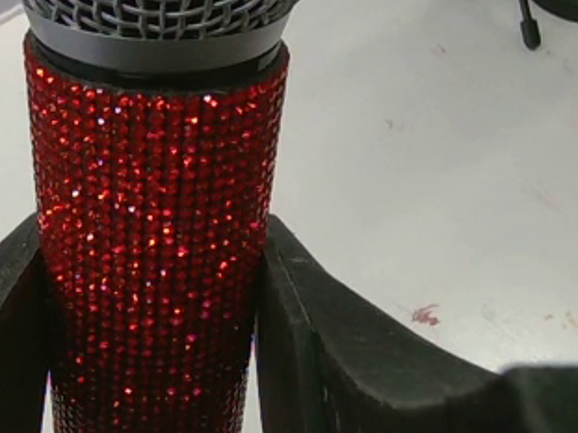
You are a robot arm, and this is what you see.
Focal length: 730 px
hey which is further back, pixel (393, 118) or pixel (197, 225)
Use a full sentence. In this photo, of pixel (393, 118) and pixel (197, 225), the more distant one is pixel (393, 118).
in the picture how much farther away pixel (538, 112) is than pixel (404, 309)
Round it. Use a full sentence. The extra depth of pixel (538, 112) over pixel (404, 309) is 7 cm.
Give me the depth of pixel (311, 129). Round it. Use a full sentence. The distance from the camera to pixel (311, 129) comes out to 55 cm.
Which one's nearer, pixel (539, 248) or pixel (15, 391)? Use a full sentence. For pixel (539, 248) versus pixel (15, 391), closer to the camera is pixel (15, 391).
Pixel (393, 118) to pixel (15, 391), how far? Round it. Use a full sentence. Taking depth into account, pixel (393, 118) and pixel (15, 391) are 48 cm apart.
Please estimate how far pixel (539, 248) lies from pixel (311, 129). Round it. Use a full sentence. The vector from pixel (539, 248) to pixel (311, 129) has a length of 18 cm.
